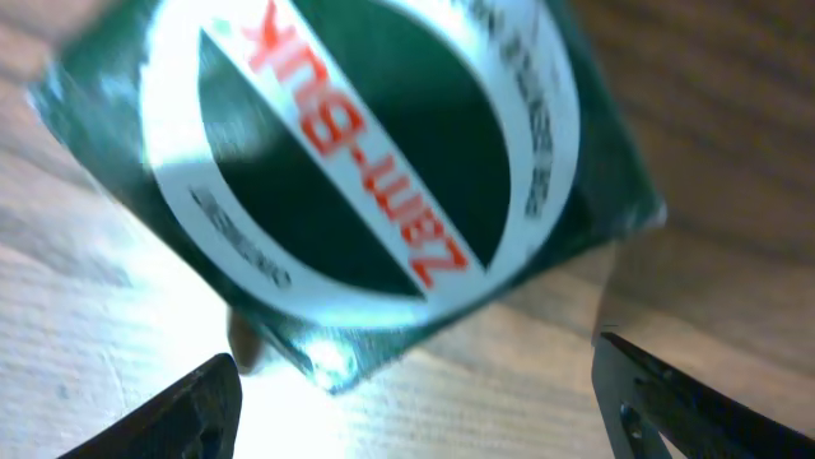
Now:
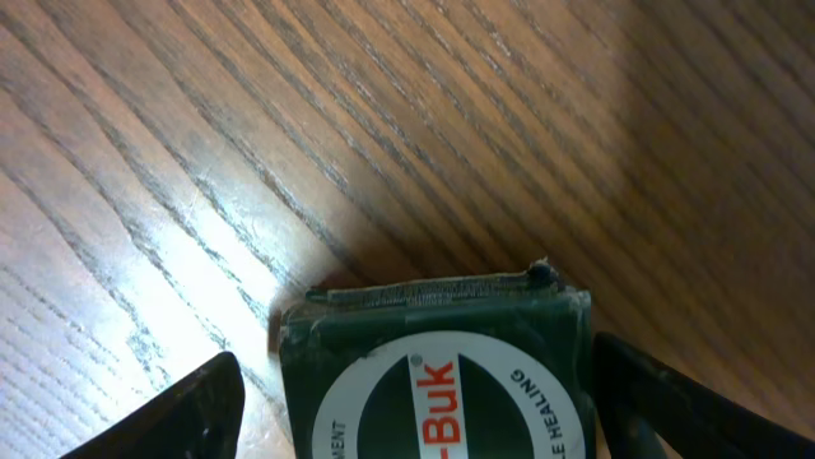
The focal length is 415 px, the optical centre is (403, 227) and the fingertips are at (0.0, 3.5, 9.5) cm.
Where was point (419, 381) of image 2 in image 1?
[251, 61]
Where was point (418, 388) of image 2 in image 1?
[256, 72]
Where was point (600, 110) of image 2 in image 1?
out of view
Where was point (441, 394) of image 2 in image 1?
[294, 63]
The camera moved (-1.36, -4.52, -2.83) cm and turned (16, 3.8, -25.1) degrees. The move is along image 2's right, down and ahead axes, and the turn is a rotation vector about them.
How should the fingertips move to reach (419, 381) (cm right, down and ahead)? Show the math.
In image 1: (251, 61)
Lens distortion: small
Corrected for the turn = (251, 61) rotated by (-16, -3.8, 25.1) degrees = (290, 130)
Shift in y = 130 - 381 = -251 px
Pixels from centre = 130 - 227 = -97 px
Depth = (focal length * move down - pixels from centre * move ahead) / shift = (415 * (-4.52) - (-97) * (-2.83)) / (-251) = (-1875.8 - 274.51) / (-251) = -2150.31 / (-251) = 8.6 cm
Right of the camera = (x - centre x) * depth / focal length = (419 - 403) * 8.6 / 415 = 0.3 cm
Down from the camera = (y - centre y) * depth / focal length = (381 - 227) * 8.6 / 415 = 3.2 cm
From the fingertips = (right, down, depth) - fingertips = (0.3, 3.2, 8.6) - (0.0, 3.5, 9.5) = (0.3, -0.3, -0.9) cm
Is that point where the fingertips would close? yes
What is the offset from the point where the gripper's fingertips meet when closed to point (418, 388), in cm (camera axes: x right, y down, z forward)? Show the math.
In image 1: (256, 72)
Lens distortion: small
Corrected for the turn = (256, 72) rotated by (-16, -3.8, 25.1) degrees = (290, 140)
Shift in y = 140 - 388 = -248 px
Pixels from centre = 140 - 227 = -87 px
Depth = (focal length * move down - pixels from centre * move ahead) / shift = (415 * (-4.52) - (-87) * (-2.83)) / (-248) = (-1875.8 - 246.21) / (-248) = -2122.01 / (-248) = 8.6 cm
Right of the camera = (x - centre x) * depth / focal length = (418 - 403) * 8.6 / 415 = 0.3 cm
Down from the camera = (y - centre y) * depth / focal length = (388 - 227) * 8.6 / 415 = 3.3 cm
From the fingertips = (right, down, depth) - fingertips = (0.3, 3.3, 8.6) - (0.0, 3.5, 9.5) = (0.3, -0.2, -0.9) cm
Is that point where the fingertips would close? yes
